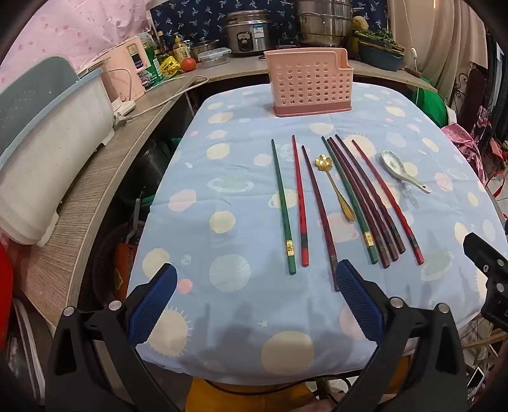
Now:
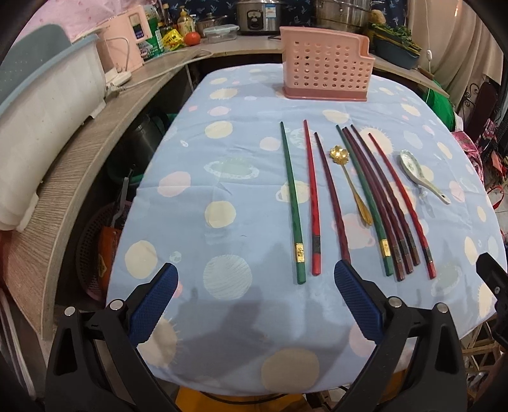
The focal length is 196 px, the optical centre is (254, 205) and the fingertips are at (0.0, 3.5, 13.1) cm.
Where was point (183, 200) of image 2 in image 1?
[190, 213]
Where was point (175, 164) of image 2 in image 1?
[182, 183]
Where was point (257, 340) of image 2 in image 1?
[257, 325]
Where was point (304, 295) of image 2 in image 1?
[296, 284]
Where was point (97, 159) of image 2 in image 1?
[114, 181]
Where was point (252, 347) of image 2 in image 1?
[252, 331]
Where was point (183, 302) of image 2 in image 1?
[192, 296]
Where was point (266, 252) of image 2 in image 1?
[262, 250]
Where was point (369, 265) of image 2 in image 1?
[356, 256]
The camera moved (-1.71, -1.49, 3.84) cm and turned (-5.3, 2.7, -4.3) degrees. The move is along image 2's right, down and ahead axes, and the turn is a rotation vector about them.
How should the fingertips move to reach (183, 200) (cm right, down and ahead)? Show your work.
In image 1: (190, 213)
Lens distortion: small
Corrected for the turn = (190, 213) rotated by (5.3, -2.7, 4.3) degrees = (180, 190)
Shift in y = 190 - 200 = -10 px
Pixels from centre = 190 - 205 = -15 px
Depth = (focal length × move down - pixels from centre × move ahead) / shift = (196 × (-1.49) - (-15) × 3.84) / (-10) = (-292.04 - (-57.6)) / (-10) = -234.44 / (-10) = 23.4 cm
Right of the camera ≈ -9.0 cm
Down from the camera ≈ -0.7 cm
Offset = (right, down, depth) - fingertips = (-9.0, -0.7, 23.4) - (0.0, 3.5, 13.1) = (-9.0, -4.2, 10.3) cm
Between the fingers? no
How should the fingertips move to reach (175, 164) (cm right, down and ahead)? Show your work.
In image 1: (182, 183)
Lens distortion: small
Corrected for the turn = (182, 183) rotated by (5.3, -2.7, 4.3) degrees = (173, 158)
Shift in y = 158 - 164 = -6 px, too small to triangulate
Depth by eye ≈ 26.3 cm
Right of the camera ≈ -11.5 cm
Down from the camera ≈ -6.0 cm
Offset = (right, down, depth) - fingertips = (-11.5, -6.0, 26.3) - (0.0, 3.5, 13.1) = (-11.5, -9.5, 13.2) cm
Between the fingers? no
